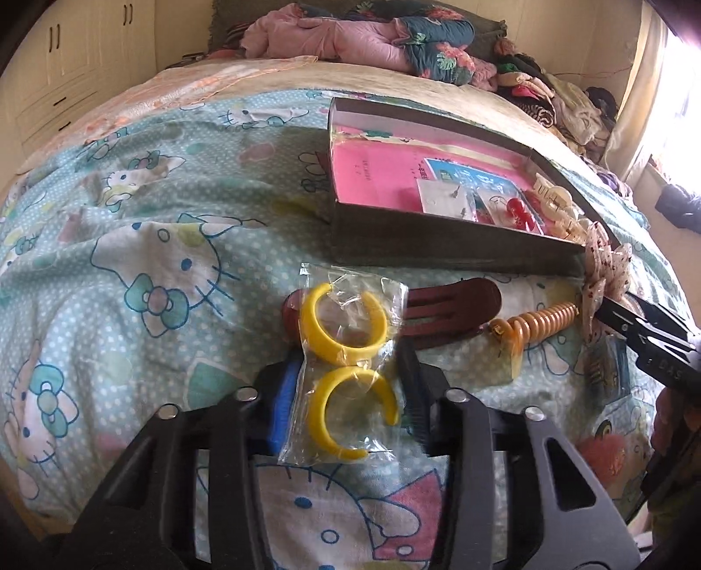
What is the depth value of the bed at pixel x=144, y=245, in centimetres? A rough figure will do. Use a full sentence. From the viewpoint of this photo, the bed at pixel x=144, y=245 is 12 cm away.
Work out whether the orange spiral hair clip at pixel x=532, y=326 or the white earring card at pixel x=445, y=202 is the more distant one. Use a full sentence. As for the orange spiral hair clip at pixel x=532, y=326 and the white earring card at pixel x=445, y=202, the farther away is the white earring card.
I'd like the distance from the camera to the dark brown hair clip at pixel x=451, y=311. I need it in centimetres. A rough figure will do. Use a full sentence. From the lens, the dark brown hair clip at pixel x=451, y=311 is about 12 cm away.
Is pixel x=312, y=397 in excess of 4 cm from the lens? yes
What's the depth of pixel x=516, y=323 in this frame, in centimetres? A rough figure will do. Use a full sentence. Pixel x=516, y=323 has a depth from the camera of 12 cm.
